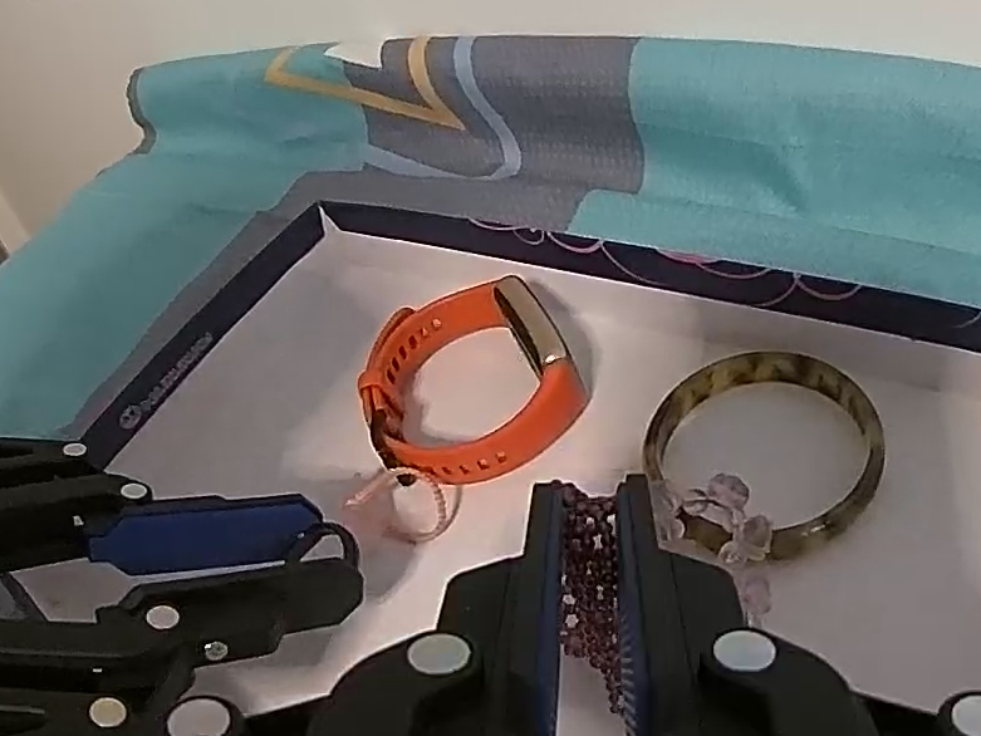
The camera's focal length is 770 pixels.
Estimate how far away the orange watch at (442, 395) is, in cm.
22.1
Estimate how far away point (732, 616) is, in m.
0.088
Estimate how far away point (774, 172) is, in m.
0.283
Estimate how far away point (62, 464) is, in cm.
16.6
